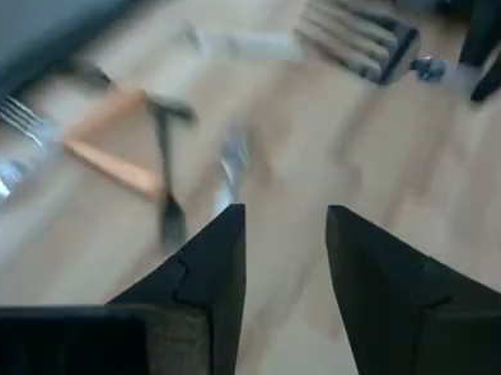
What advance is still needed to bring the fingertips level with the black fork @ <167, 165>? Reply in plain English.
11.3 inches forward.

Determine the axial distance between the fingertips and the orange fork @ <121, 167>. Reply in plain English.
I'd say 10.8 inches.

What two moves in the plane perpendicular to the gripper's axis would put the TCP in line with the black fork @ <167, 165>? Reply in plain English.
To line the gripper up with the black fork @ <167, 165> in its own frame, it should move 3.7 inches left and 4.0 inches down.

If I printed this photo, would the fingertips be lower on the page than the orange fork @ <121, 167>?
Yes.

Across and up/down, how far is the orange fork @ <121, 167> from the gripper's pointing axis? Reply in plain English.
The gripper should go 5.4 inches left and 3.8 inches down.

